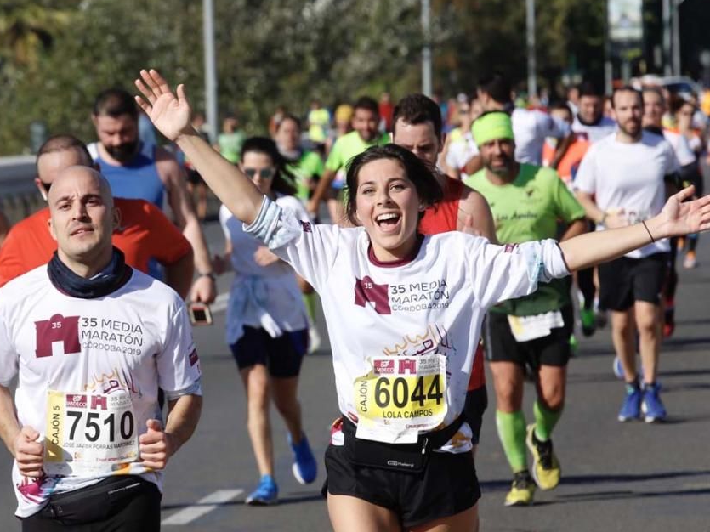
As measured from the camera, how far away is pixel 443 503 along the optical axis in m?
11.4

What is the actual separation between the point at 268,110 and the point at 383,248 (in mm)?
66861

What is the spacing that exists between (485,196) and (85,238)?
888 centimetres

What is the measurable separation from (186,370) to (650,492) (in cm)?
856

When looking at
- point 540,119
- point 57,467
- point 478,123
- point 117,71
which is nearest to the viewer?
point 57,467

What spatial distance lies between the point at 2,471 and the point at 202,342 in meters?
11.2

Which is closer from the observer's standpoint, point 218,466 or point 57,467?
point 57,467

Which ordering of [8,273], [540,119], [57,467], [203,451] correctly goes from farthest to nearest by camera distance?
[540,119]
[203,451]
[8,273]
[57,467]

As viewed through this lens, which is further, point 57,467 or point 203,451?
point 203,451

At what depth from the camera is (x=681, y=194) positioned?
35.7ft

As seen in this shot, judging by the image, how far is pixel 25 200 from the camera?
54.9m

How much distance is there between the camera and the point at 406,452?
1140 cm

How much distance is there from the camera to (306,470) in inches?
799

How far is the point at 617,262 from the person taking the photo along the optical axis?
25046 millimetres

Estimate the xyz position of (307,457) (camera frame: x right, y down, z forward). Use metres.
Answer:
(-0.24, 0.97, 20.29)

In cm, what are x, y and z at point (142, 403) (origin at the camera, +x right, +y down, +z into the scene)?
(-59, 38, 1113)

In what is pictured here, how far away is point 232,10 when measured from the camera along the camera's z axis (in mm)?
77074

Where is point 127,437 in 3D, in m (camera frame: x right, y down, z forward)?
(-0.62, 0.47, 11.03)

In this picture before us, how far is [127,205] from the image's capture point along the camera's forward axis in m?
14.6

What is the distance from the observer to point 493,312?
19411 mm

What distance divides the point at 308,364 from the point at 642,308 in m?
5.82

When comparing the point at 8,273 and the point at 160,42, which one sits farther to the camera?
the point at 160,42

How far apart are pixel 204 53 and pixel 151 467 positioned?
6511 centimetres
